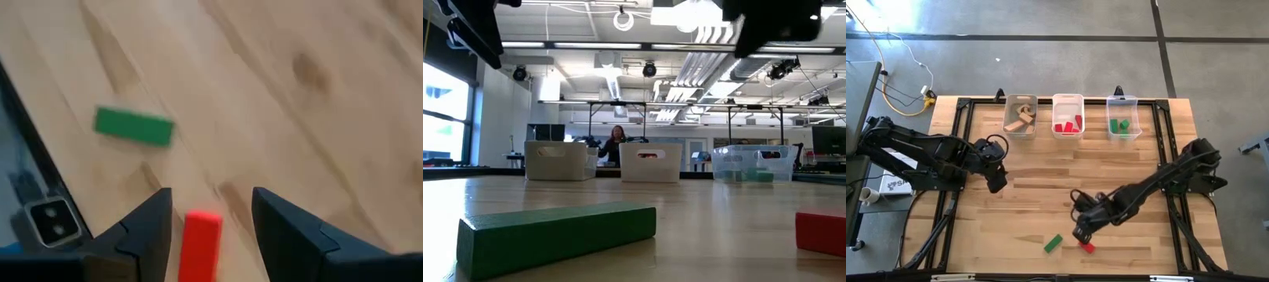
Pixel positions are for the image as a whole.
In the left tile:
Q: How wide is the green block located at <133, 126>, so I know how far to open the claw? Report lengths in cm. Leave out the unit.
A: 2.5
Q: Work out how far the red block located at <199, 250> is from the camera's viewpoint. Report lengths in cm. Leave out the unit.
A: 22.3
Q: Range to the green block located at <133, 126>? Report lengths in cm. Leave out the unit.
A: 24.5
